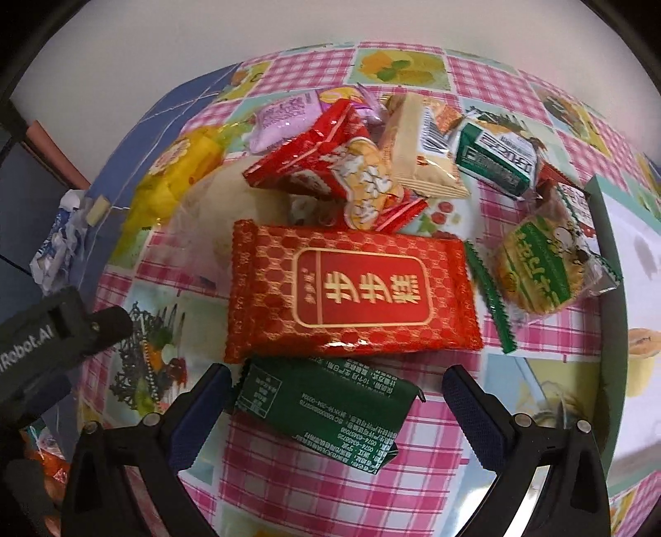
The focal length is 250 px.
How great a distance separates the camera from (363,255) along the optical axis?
106 millimetres

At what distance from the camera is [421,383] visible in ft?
0.367

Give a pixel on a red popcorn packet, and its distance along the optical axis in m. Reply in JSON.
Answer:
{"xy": [326, 165], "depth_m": 0.101}

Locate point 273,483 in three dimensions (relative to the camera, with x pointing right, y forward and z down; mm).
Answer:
(-32, 103, 102)

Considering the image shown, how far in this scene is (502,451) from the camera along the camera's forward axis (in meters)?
0.053

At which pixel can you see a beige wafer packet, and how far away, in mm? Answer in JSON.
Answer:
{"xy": [422, 145], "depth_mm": 117}

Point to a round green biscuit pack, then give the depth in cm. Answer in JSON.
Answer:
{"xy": [537, 269], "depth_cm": 9.4}

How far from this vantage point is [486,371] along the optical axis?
0.108 meters

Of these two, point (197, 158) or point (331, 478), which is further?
point (197, 158)

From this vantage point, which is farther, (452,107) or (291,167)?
(452,107)

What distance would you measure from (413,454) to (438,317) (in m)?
0.068

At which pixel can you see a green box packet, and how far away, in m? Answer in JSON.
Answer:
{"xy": [496, 161], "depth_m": 0.121}

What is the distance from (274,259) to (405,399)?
0.074 meters

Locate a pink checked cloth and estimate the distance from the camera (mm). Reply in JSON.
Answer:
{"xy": [545, 331], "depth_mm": 108}

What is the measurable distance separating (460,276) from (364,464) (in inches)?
3.94

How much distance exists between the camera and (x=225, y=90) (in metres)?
0.260

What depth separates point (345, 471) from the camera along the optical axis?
0.102 m

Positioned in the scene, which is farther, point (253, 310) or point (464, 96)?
point (464, 96)

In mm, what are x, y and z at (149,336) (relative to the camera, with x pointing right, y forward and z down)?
(-130, 142, 32)

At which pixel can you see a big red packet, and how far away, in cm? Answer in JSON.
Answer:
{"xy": [351, 289], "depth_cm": 10.1}

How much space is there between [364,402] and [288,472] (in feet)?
0.207

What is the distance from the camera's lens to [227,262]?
0.110 m

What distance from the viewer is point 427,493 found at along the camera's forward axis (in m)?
0.091
